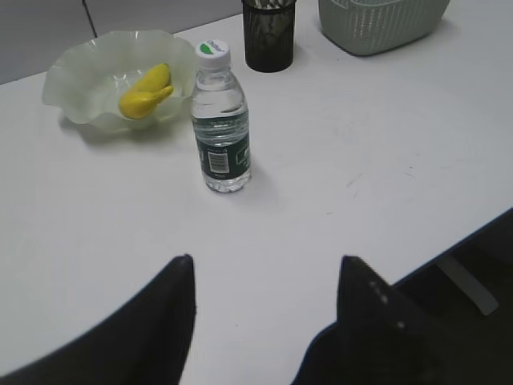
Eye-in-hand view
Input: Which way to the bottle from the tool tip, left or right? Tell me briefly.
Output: Confirmed: left.
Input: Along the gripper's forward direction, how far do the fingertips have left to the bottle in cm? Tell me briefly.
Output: Approx. 28.2 cm.
